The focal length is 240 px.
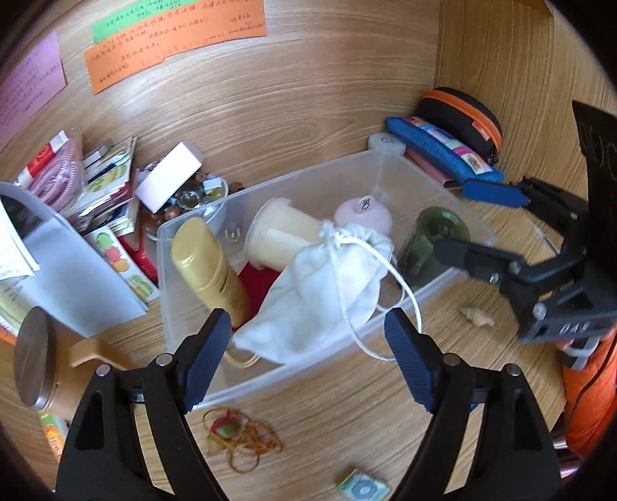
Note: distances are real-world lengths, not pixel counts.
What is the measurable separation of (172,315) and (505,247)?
1.216ft

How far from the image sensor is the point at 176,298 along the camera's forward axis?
0.157 metres

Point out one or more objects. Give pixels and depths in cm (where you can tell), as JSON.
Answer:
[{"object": "cream tub", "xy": [278, 239], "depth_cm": 18.9}, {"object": "dark green glass jar", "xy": [432, 235]}, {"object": "white drawstring pouch", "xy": [324, 293], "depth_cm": 12.1}, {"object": "gold bottle", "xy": [208, 270], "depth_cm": 13.2}, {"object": "clear plastic bin", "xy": [411, 296]}]

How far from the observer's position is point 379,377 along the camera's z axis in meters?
0.169

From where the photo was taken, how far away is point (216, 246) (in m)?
0.143

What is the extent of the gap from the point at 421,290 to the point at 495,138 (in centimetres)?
29.8

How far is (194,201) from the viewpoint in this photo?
0.220 metres

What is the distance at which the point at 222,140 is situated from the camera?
0.840 ft

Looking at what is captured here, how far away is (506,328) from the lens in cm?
17.6

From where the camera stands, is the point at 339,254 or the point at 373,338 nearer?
the point at 339,254

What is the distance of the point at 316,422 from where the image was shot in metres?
0.149

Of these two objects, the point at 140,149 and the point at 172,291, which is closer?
the point at 172,291

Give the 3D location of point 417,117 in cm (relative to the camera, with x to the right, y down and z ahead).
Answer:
(18.1, -22.6, 32.7)

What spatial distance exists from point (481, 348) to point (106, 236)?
357 millimetres

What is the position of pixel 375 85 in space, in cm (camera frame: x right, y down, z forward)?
(10.0, -25.3, 28.8)

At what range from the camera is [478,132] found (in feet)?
0.800

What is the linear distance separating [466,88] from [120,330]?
0.604m
